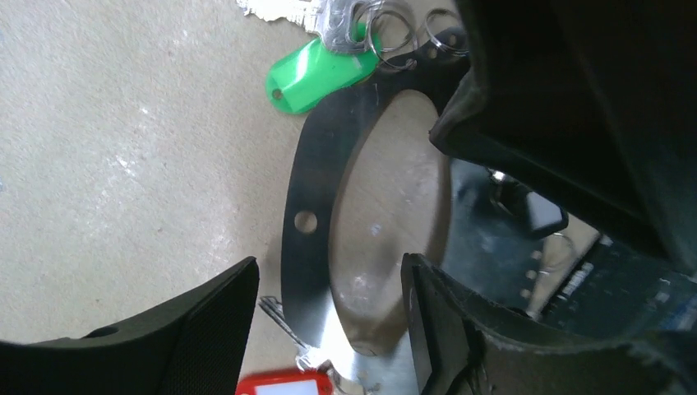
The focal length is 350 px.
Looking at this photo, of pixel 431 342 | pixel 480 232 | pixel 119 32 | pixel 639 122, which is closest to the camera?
pixel 639 122

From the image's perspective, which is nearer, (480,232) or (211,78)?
(211,78)

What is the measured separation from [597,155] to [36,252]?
0.658 ft

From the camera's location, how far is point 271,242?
156mm

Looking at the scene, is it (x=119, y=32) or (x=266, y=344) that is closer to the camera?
(x=119, y=32)

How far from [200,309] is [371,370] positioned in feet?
0.374

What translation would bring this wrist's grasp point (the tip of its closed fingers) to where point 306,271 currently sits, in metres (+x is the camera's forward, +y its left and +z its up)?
(0.011, 0.013, -0.007)

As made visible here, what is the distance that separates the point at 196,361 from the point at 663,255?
0.111 meters

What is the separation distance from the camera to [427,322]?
0.108m

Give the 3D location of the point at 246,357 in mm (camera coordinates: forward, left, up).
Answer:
(168, 52, -75)

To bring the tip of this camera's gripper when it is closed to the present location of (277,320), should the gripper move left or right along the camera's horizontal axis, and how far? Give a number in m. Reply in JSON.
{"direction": "left", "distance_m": 0.028}

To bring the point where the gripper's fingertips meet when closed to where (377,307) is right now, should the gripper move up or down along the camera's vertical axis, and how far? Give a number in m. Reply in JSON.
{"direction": "down", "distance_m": 0.027}

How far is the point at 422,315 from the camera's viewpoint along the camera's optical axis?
0.375 feet

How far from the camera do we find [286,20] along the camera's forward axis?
13.5 cm

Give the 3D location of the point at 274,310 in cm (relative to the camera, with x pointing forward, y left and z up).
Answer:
(16.3, 3.7, -5.1)

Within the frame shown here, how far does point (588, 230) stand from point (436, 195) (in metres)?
0.078

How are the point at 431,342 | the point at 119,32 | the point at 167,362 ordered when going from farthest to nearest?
1. the point at 119,32
2. the point at 431,342
3. the point at 167,362

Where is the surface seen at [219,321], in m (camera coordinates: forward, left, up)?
(0.101, 0.038, -0.035)

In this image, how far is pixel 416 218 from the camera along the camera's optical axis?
0.523ft

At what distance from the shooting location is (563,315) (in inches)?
6.95

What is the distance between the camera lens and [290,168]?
14.9cm

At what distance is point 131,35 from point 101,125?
36 millimetres

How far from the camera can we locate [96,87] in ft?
0.440

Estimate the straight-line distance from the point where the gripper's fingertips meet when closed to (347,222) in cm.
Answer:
1.8

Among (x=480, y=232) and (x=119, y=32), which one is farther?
(x=480, y=232)

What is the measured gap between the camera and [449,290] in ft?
0.365

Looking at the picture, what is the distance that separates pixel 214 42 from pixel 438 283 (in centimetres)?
12.1
